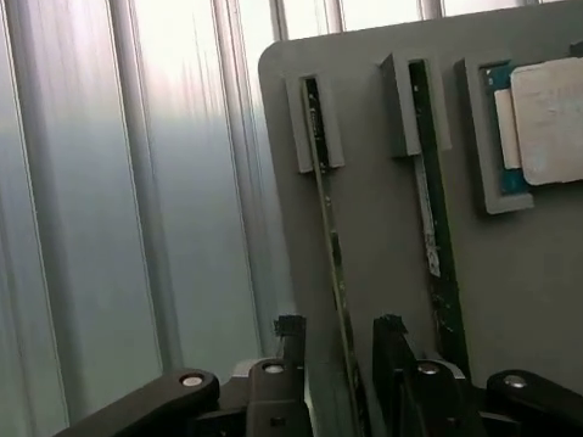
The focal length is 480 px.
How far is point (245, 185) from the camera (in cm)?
18.9
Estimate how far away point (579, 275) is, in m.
0.185
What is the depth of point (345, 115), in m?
0.180
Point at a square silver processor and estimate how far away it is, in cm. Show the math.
Pixel: (570, 101)
Edge pixels: (564, 59), (581, 179)
Apparent size = √((581 - 564)² + (179 - 59)²) = 121 px
Physical size ≈ 4.3 cm
Depth = focal length · physical size / apparent size = 480 · 4.3 / 121 = 17.1 cm
